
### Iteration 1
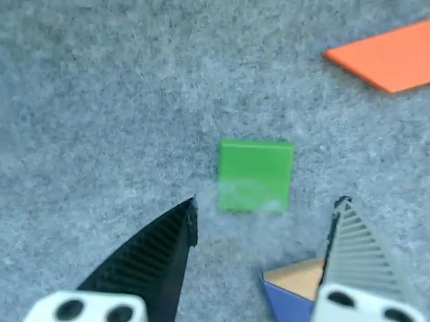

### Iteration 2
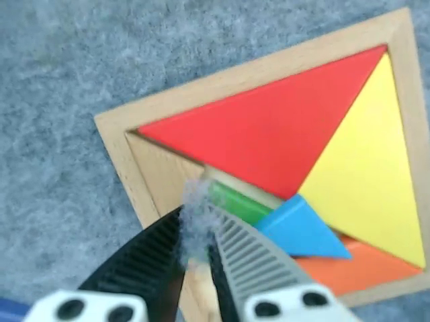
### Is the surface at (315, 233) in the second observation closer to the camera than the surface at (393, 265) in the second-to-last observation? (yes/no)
No

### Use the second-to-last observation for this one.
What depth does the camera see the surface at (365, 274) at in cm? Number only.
8.2

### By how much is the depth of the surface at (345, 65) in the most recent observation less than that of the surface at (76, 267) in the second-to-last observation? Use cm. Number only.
7.0

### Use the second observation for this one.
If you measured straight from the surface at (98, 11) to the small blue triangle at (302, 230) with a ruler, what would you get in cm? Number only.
11.4

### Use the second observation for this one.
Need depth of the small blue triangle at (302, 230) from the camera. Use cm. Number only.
12.0

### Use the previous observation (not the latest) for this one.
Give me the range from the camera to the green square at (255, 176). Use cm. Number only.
14.4

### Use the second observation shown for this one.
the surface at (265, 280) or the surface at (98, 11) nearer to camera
surface at (265, 280)

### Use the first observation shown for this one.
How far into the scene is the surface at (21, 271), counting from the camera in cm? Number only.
18.2

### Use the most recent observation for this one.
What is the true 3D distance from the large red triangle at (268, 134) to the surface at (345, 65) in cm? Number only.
3.6

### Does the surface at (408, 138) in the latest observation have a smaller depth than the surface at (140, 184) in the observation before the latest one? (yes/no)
Yes

